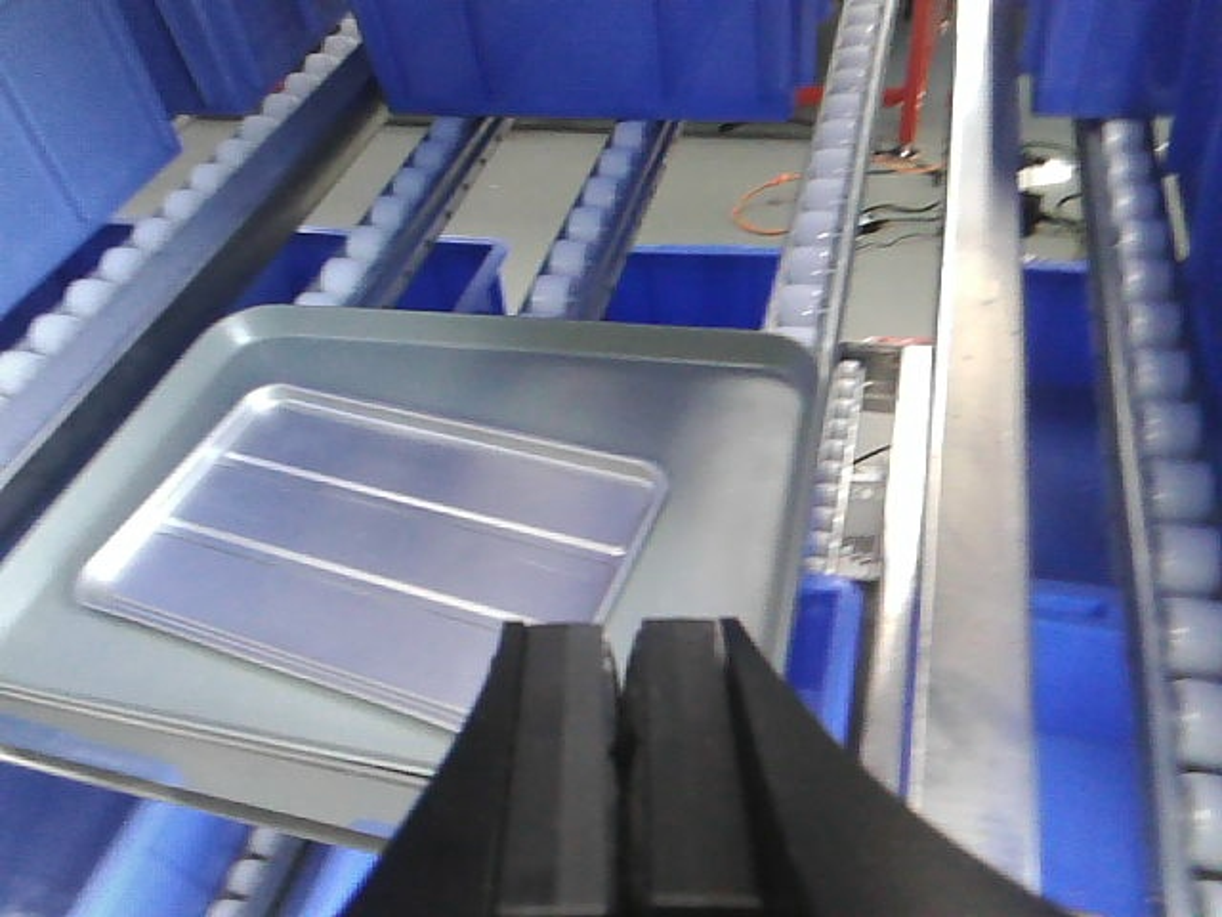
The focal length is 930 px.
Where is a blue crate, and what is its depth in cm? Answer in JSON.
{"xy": [554, 58], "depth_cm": 65.3}
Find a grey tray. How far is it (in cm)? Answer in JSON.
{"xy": [111, 702], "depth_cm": 38.0}
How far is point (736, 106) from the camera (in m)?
0.64
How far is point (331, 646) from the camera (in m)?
0.39
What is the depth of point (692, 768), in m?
0.09
